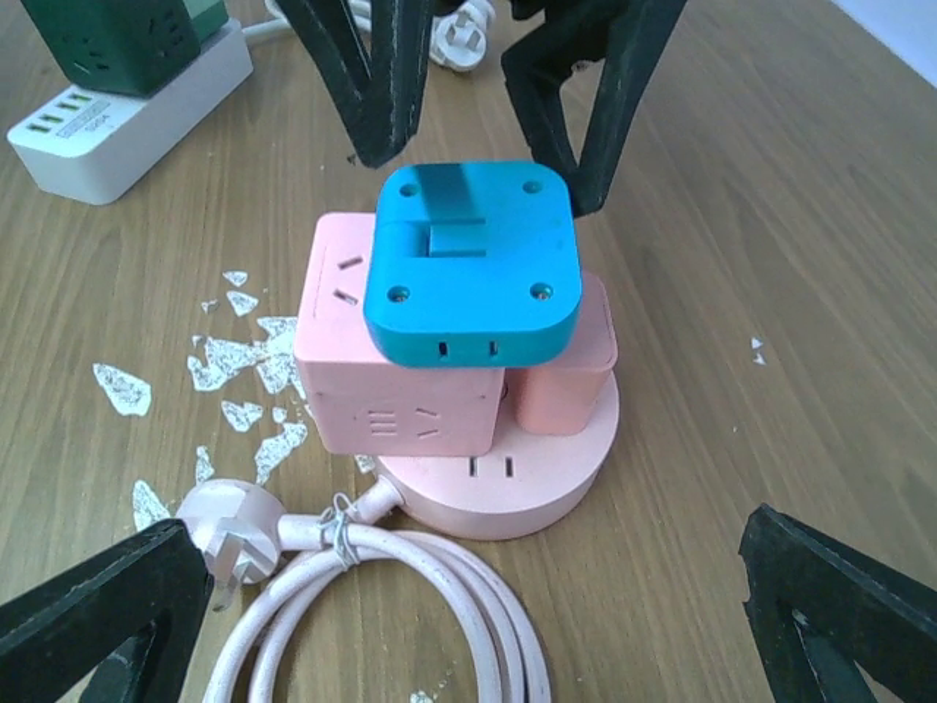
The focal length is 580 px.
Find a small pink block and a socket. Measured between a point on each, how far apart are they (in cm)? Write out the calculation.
Small pink block: at (554, 394), depth ≈ 18.7 cm
Socket: at (505, 494), depth ≈ 19.6 cm
Gap in the image plane ≈ 3.8 cm
Depth gap = 19.6 - 18.7 = 0.9 cm
Distance = √(gap in the image plane² + depth gap²) = √(3.8² + 0.9²) = 3.9 cm
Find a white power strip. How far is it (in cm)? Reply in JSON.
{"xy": [90, 145], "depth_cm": 28.8}
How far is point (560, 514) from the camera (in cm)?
21.2
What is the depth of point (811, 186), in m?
0.351
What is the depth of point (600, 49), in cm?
18.5
